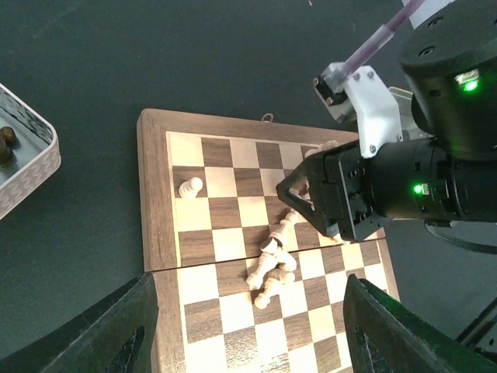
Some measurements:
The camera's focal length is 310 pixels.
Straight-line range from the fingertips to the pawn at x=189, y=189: 172 mm.
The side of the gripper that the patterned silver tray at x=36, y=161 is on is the left.
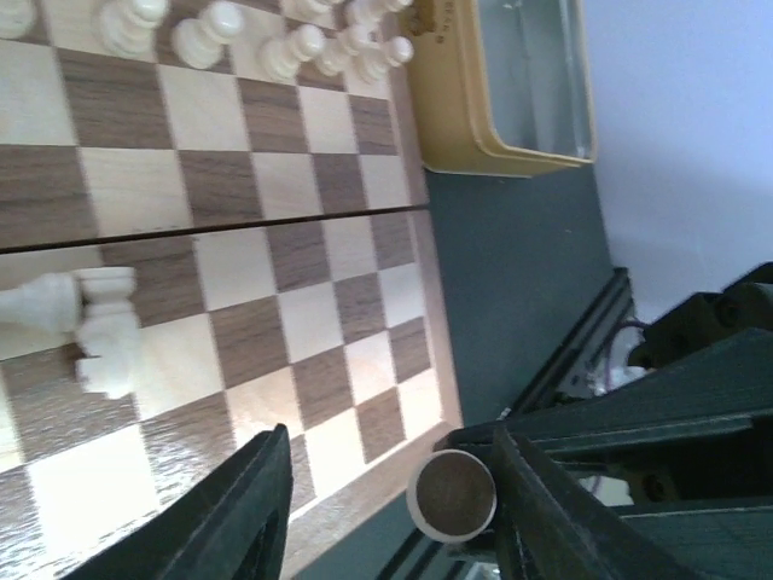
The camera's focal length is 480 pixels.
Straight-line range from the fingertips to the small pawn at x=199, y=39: 153 mm.
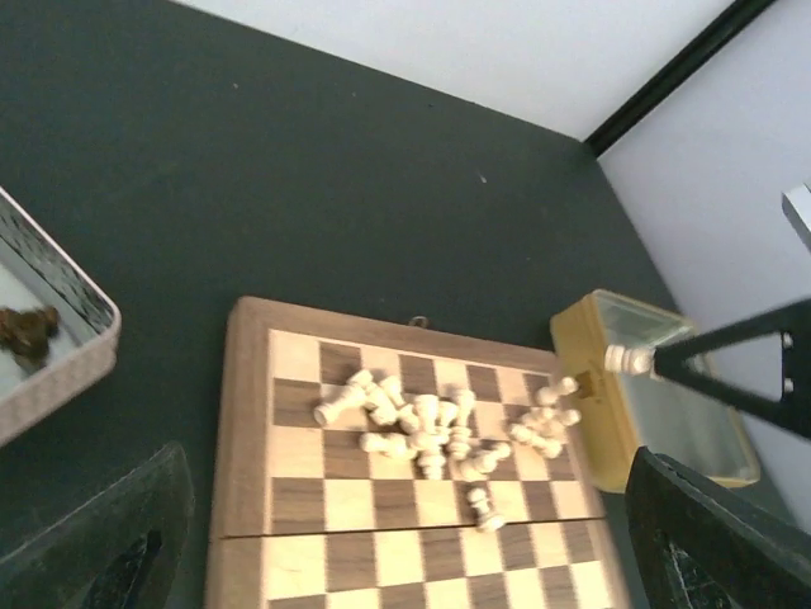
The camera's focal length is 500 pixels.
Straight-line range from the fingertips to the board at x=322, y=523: 202 mm.
